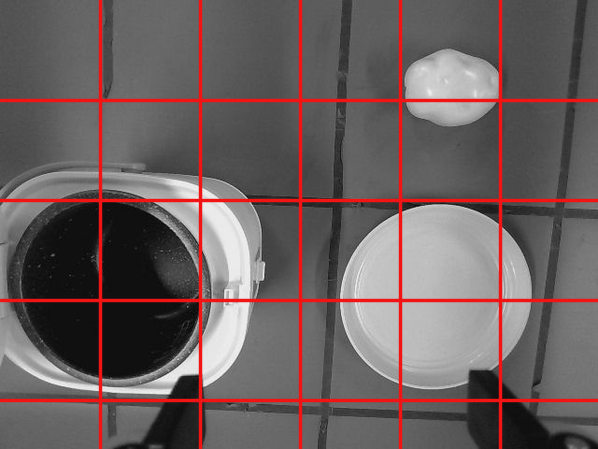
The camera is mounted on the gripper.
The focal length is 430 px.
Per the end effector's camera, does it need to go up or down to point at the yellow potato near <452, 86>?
up
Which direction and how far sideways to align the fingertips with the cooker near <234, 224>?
5.9 centimeters left
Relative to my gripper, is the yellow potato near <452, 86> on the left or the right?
right
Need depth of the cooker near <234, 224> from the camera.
30.3 centimeters
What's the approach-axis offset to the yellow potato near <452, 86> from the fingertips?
26.1 centimeters
